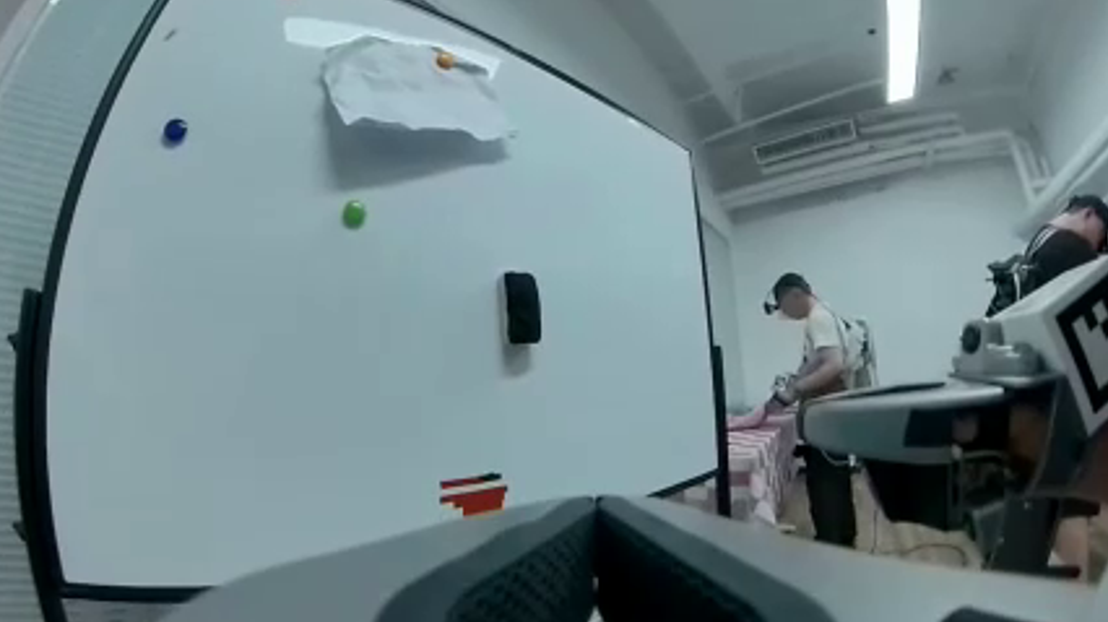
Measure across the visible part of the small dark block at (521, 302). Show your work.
True size ≈ 11.0 cm
Edges: (521, 271), (521, 344)
Size in pixels = 344 − 271 = 73 px
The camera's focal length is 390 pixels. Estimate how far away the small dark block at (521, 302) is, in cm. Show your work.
Depth = focal length × true size ÷ size in pixels = 390 × 11.0 ÷ 73 = 58.8 cm
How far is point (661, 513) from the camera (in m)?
0.095
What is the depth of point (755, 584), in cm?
6.3
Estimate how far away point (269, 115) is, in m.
0.396
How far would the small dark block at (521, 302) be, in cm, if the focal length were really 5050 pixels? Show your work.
Depth = focal length × true size ÷ size in pixels = 5050 × 11.0 ÷ 73 = 761.0 cm
